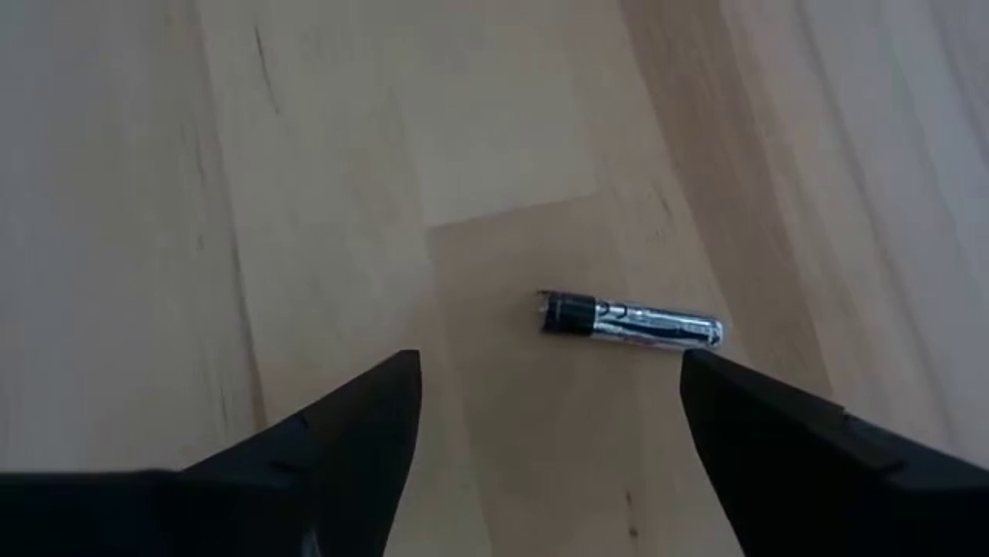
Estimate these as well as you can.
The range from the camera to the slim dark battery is one hundred twenty-two millimetres.
